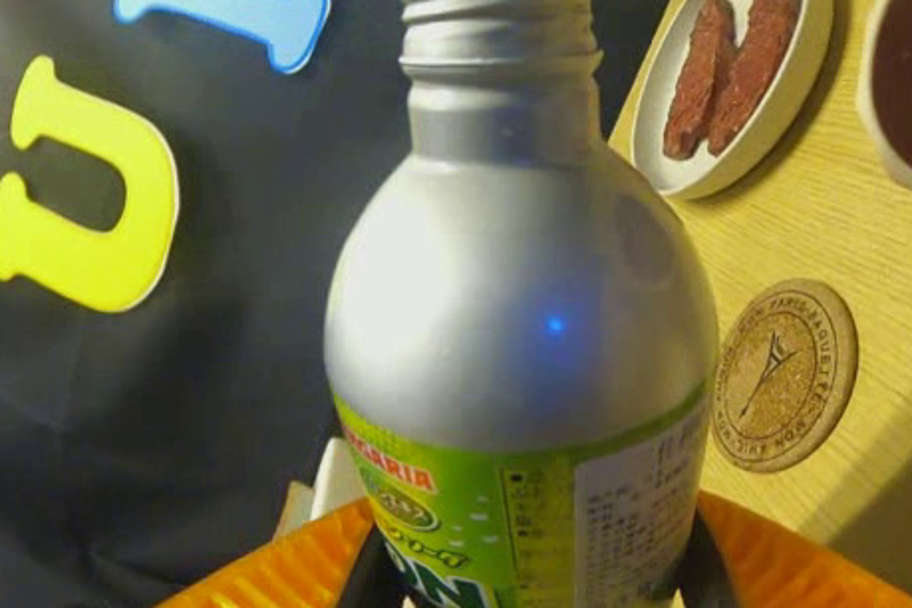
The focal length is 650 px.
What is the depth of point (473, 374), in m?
0.08
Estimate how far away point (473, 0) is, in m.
0.08
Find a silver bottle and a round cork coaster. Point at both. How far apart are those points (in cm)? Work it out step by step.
Silver bottle: at (519, 330), depth ≈ 7.9 cm
Round cork coaster: at (785, 360), depth ≈ 25.8 cm
Gap in the image plane ≈ 11.4 cm
Depth gap = 25.8 - 7.9 = 17.9 cm
Total distance = sqrt(gap in the image plane^2 + depth gap^2) = sqrt(11.4^2 + 17.9^2) = 21.2 cm
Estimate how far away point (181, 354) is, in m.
0.68
